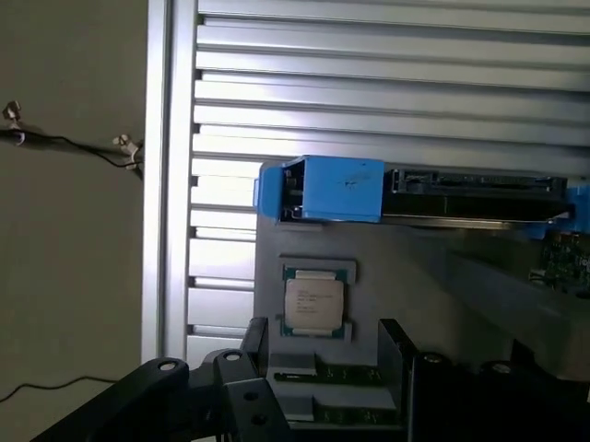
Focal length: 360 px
Question: Tell me: the point at [304, 271] or the point at [137, 382], which is nearer the camera? Reply in plain English.
Answer: I'd say the point at [137, 382].

Question: The point at [485, 314] or the point at [196, 86]: which one is farther away from the camera? Reply in plain English.
Answer: The point at [196, 86] sits farther back.

Question: The point at [182, 349] from the point at [315, 326], distance? Reply in plain English.
Answer: Looks like 4.4 inches.

Question: From where this photo was taken, how far away is the point at [182, 349]? Reply in plain English.
Answer: Somewhere near 11.3 inches.

